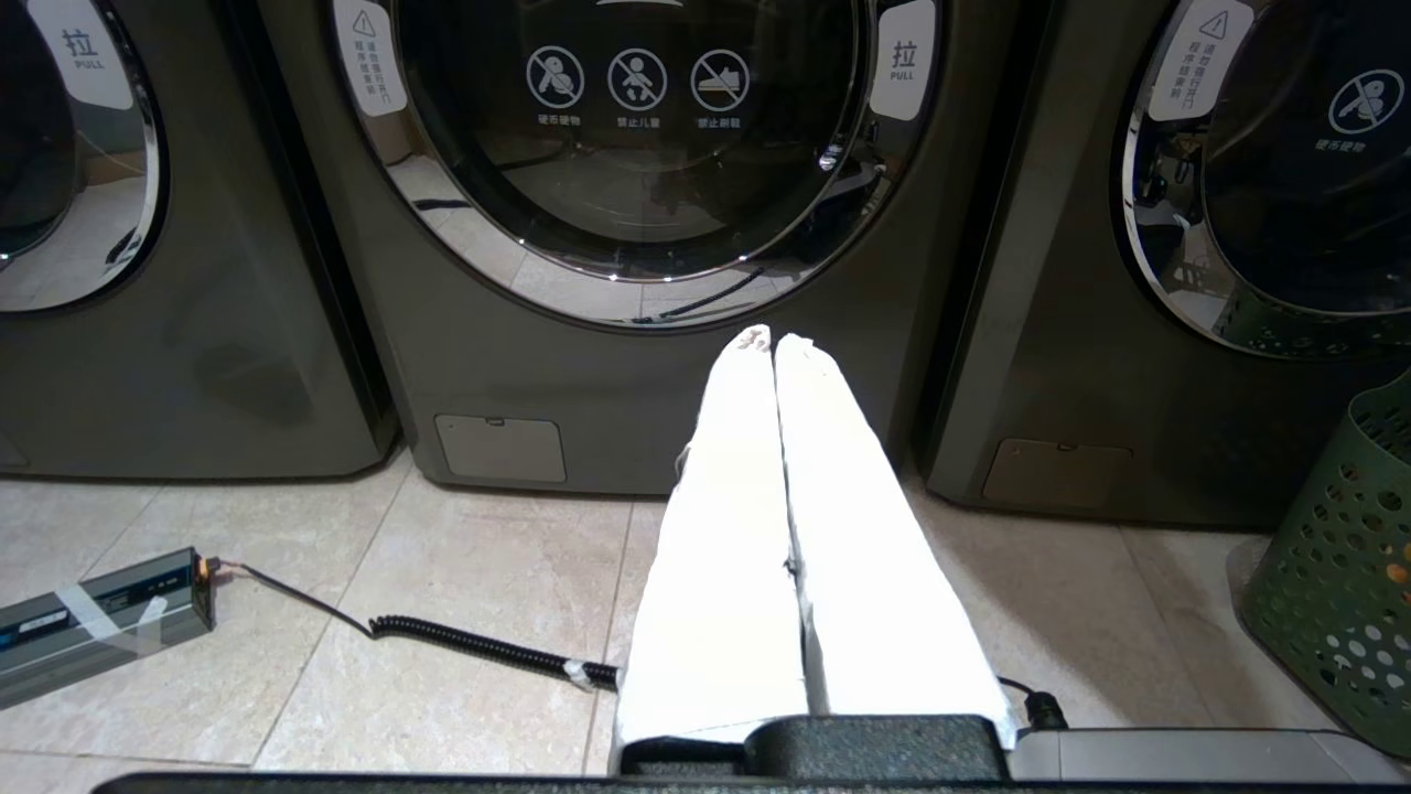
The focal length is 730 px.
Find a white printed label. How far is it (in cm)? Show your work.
Position in the image: (1187, 95)
Opposite edges: (1169, 48), (1225, 73)
Span in the image = √((1225 - 1169)² + (73 - 48)²) = 61 px
Actual span ≈ 5.4 cm
Distance = focal length · actual span / span in the image = 730 · 5.4 / 61 = 64.6 cm
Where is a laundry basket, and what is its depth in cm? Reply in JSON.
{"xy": [1325, 604], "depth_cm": 74.2}
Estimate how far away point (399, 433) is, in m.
1.09
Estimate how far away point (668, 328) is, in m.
0.81
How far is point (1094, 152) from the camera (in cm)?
67.2
